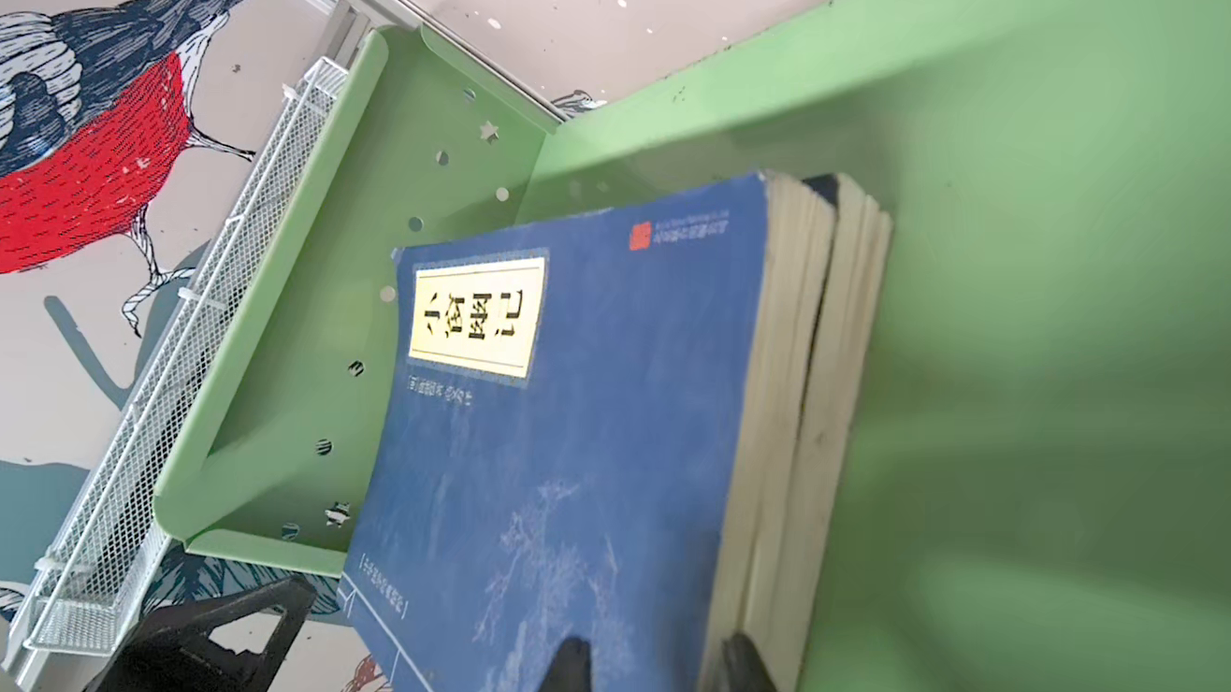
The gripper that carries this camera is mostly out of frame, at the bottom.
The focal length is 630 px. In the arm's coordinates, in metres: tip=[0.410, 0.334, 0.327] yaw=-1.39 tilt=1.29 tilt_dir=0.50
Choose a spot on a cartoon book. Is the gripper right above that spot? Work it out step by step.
Cartoon book: at (584, 491)
Spot straight below the gripper: (682, 671)
Offset right in the image ≈ -0.023 m
Offset up in the image ≈ 0.034 m
Image right, in the arm's axes = (cos(yaw), sin(yaw)) = (cos(-1.39), sin(-1.39)) = (0.180, -0.984)
Image up, in the arm's axes = (-sin(yaw), cos(yaw)) = (0.984, 0.180)
Move = offset right * image right + offset up * image up = -0.023 * (0.180, -0.984) + 0.034 * (0.984, 0.180) = (0.029, 0.029) m
Goal = tip + move = (0.410, 0.334) + (0.029, 0.029) = (0.439, 0.363) m
Distance to move = sqrt(0.029^2 + 0.029^2) = 0.041 m
Lined up (within 0.02 m)? 0.041 >= 0.02, so no
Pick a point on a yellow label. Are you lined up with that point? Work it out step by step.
Yellow label: at (478, 304)
Spot straight below the gripper: (682, 671)
Offset right in the image ≈ -0.068 m
Offset up in the image ≈ 0.101 m
Image right, in the arm's axes = (cos(yaw), sin(yaw)) = (cos(-1.39), sin(-1.39)) = (0.180, -0.984)
Image up, in the arm's axes = (-sin(yaw), cos(yaw)) = (0.984, 0.180)
Move = offset right * image right + offset up * image up = -0.068 * (0.180, -0.984) + 0.101 * (0.984, 0.180) = (0.087, 0.085) m
Goal = tip + move = (0.410, 0.334) + (0.087, 0.085) = (0.497, 0.419) m
Distance to move = sqrt(0.087^2 + 0.085^2) = 0.122 m
Lined up (within 0.02 m)? 0.122 >= 0.02, so no
